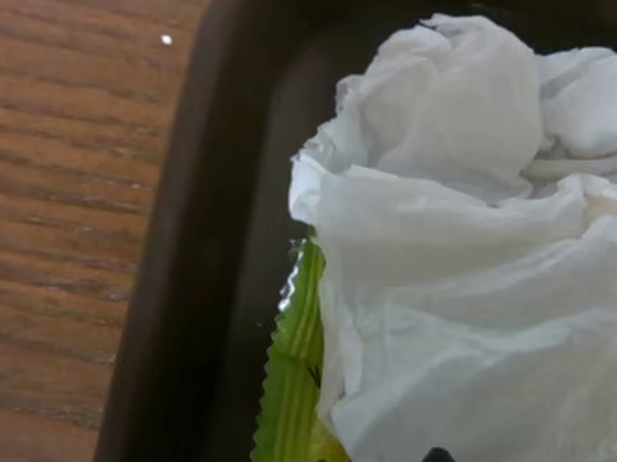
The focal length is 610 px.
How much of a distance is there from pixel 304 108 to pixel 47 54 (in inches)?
2.12

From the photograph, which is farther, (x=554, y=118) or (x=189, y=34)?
(x=189, y=34)

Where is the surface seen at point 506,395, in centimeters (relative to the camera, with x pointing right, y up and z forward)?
(3.0, -2.5, 8.9)

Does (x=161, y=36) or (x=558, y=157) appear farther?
(x=161, y=36)

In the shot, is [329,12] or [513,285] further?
[329,12]

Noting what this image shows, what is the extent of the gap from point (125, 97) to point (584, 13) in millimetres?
106

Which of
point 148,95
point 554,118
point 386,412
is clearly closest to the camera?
point 386,412

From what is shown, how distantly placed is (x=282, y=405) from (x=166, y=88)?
0.071 m

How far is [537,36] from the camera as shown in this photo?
0.453 feet

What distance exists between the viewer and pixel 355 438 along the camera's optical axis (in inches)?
3.41

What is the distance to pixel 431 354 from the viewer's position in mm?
90

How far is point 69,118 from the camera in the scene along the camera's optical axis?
0.132 m

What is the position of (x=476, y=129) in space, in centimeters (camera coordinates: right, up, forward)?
(2.9, 1.8, 10.4)

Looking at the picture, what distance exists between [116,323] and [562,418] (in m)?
0.084

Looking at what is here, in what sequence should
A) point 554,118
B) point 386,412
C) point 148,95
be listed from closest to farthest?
point 386,412, point 554,118, point 148,95

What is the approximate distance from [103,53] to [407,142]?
0.071m

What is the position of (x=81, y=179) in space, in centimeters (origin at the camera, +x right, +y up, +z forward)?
(-4.4, 1.0, 12.9)

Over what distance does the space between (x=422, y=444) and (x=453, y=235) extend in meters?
0.033

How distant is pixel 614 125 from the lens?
0.110m

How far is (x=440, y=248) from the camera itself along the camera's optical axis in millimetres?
95

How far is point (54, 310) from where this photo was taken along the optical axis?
0.122m

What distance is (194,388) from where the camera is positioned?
0.116 m

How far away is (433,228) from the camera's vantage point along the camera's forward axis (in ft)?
0.311
